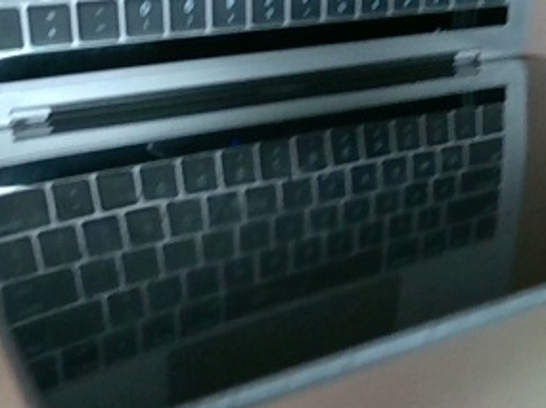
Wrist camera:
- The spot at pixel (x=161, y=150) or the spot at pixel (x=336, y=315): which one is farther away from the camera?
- The spot at pixel (x=161, y=150)
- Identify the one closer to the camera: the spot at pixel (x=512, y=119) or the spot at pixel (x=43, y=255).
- The spot at pixel (x=43, y=255)
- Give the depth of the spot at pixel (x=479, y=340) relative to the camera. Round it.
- 45 centimetres
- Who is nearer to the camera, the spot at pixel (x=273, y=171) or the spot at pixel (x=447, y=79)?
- The spot at pixel (x=273, y=171)
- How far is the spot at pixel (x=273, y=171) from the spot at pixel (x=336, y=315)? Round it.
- 9 centimetres
